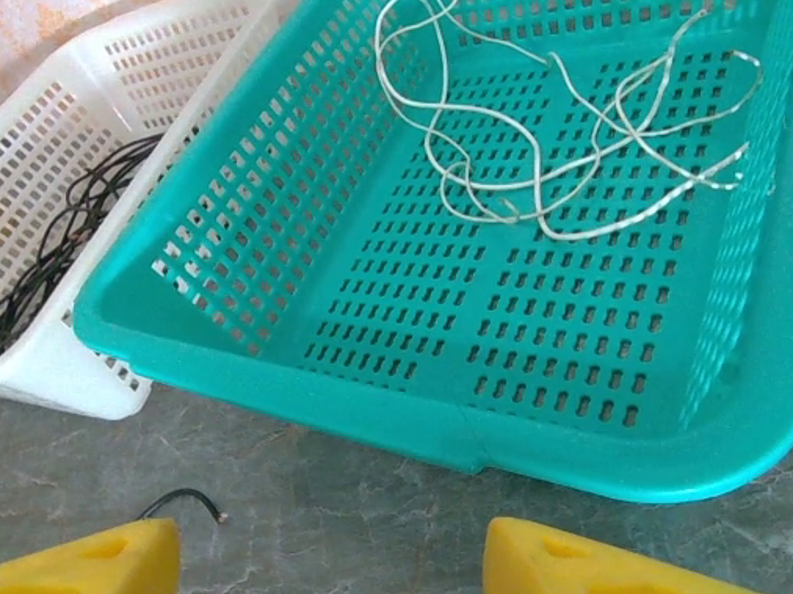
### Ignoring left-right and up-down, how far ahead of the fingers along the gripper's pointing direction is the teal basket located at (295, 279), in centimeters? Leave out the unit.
25.5

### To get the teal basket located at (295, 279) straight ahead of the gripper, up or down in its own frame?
down

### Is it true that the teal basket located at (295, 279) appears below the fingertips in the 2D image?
no

